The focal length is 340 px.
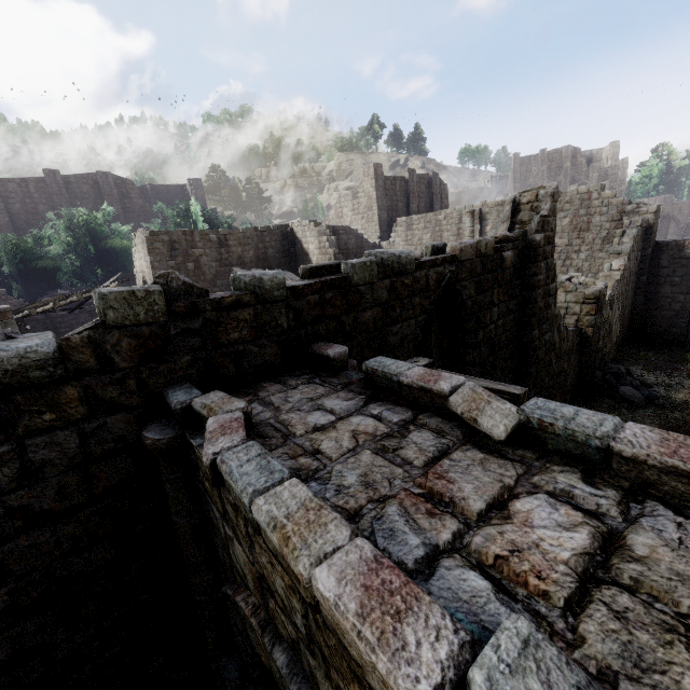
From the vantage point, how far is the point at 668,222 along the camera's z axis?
2109 inches

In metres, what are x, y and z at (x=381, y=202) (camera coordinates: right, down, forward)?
(3.37, -13.31, 32.16)

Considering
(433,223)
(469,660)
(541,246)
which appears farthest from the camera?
(433,223)

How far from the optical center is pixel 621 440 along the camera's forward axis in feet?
6.55

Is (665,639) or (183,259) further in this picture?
(183,259)

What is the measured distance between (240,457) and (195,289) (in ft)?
7.60

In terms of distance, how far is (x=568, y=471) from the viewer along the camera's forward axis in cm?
215

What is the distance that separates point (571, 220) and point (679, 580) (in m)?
24.7

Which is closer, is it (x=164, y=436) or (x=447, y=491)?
(x=447, y=491)

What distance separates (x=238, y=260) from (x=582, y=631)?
25379 millimetres

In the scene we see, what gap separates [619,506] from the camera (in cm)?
186

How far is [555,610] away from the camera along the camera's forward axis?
4.55 ft

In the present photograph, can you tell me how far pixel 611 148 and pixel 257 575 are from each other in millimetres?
98946

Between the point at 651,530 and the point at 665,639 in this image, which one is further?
the point at 651,530

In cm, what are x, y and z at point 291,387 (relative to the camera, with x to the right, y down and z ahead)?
(-61, 49, 393)

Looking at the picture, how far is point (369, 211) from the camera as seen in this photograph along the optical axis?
107ft

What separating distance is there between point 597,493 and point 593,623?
826 millimetres

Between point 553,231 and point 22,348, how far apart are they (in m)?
11.1

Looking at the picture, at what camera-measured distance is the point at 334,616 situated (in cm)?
125

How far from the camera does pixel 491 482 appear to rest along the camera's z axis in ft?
6.98

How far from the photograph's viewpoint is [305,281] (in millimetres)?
4684

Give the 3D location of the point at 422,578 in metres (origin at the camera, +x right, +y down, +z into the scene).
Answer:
(0.35, 1.06, 1.57)

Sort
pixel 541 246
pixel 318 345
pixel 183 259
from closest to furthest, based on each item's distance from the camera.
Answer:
pixel 318 345 → pixel 541 246 → pixel 183 259
